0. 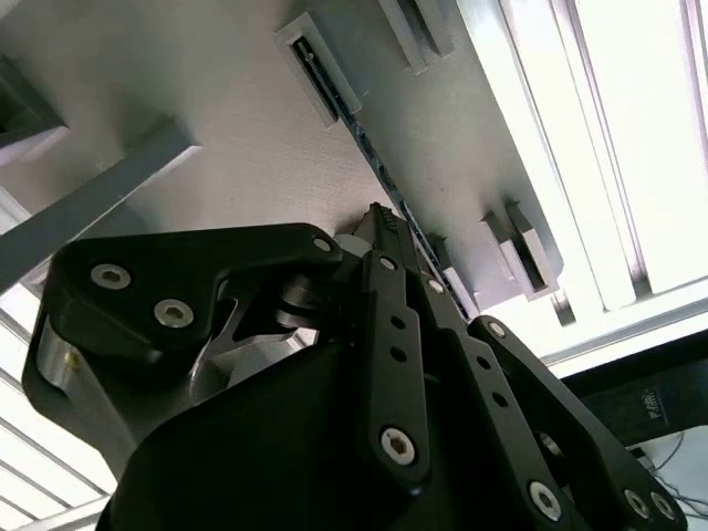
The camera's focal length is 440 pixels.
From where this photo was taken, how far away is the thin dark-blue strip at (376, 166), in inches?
In camera coordinates, the thin dark-blue strip at (376, 166) has a depth of 6.5 in.
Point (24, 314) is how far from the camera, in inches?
Point (24, 314) has a depth from the camera of 9.6 in.
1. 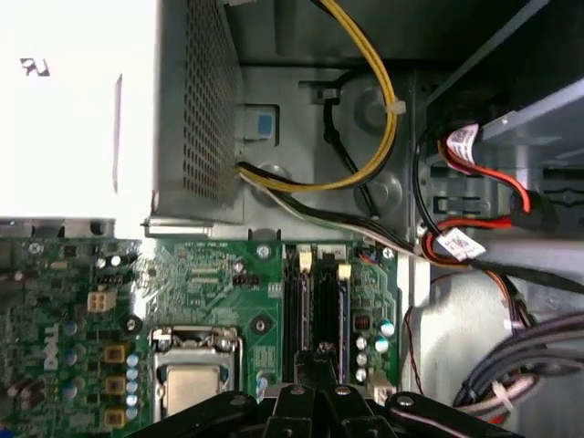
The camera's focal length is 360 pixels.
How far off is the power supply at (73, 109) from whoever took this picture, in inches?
From where the picture was taken, the power supply at (73, 109) is about 2.7 in away.
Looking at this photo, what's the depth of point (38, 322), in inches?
Measured from the camera, point (38, 322) is 8.2 in away.
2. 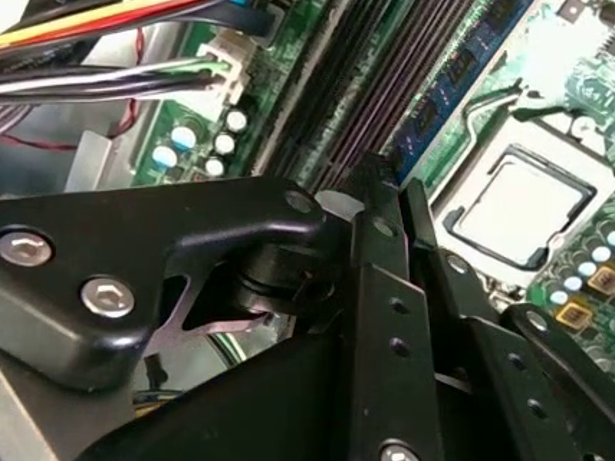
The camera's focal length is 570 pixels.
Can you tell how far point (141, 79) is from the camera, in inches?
The scene depth at point (141, 79) is 5.4 in.
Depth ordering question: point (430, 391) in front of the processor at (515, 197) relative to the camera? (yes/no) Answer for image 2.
Yes
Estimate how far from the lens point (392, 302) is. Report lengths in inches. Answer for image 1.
Point (392, 302) is at a depth of 8.4 in.
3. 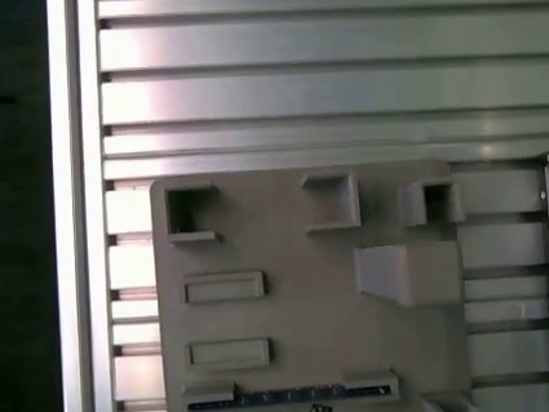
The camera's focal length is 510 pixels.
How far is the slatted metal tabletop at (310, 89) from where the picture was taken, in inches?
From the viewpoint of this photo, the slatted metal tabletop at (310, 89) is 14.9 in away.
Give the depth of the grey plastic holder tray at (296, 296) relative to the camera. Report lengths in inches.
The grey plastic holder tray at (296, 296) sits 14.1 in from the camera.
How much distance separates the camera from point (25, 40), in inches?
Seen from the camera, point (25, 40) lies at a depth of 47.1 in.
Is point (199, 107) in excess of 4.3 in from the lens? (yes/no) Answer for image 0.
Yes
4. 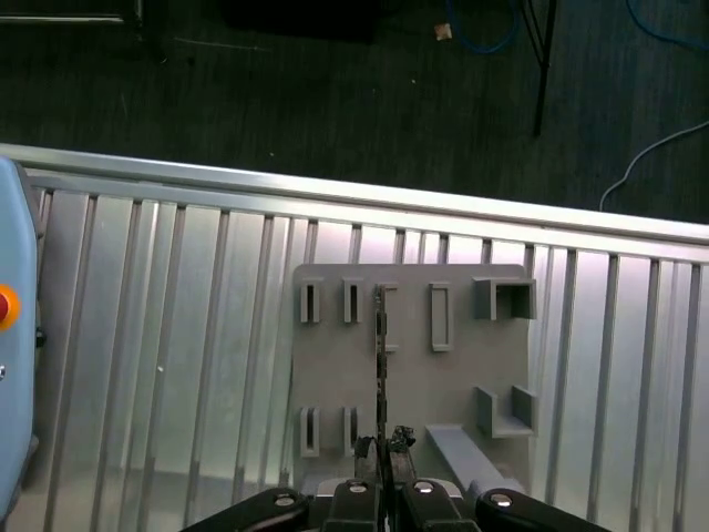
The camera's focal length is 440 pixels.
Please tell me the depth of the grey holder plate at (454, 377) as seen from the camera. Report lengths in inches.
Looking through the camera, the grey holder plate at (454, 377) is about 15.1 in away.
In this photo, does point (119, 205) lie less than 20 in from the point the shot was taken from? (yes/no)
Yes
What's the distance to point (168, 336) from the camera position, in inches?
The distance from the camera to point (168, 336) is 15.2 in.
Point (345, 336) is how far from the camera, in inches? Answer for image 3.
The camera is separated from point (345, 336) by 14.1 in.
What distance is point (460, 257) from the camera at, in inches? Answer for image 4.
Point (460, 257) appears at a camera distance of 15.6 in.
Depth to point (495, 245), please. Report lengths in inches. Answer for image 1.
Relative to the camera, point (495, 245) sits at a depth of 5.3 in.
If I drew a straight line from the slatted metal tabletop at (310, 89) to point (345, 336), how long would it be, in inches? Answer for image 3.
Measured point to point, the slatted metal tabletop at (310, 89) and point (345, 336) are 7.1 in apart.
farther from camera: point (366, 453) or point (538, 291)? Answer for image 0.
Of point (366, 453) and point (538, 291), the one with the larger depth is point (538, 291).
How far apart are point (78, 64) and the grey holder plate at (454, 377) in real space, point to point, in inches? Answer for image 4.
Going straight from point (78, 64) to the grey holder plate at (454, 377) covers 54.4 in.
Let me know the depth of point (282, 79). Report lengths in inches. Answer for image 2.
The range from the camera to point (282, 79) is 6.9 in.
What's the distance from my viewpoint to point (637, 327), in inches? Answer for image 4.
From the lens, point (637, 327) is about 15.7 in away.
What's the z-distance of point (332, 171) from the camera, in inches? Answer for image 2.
The camera is separated from point (332, 171) by 7.3 in.
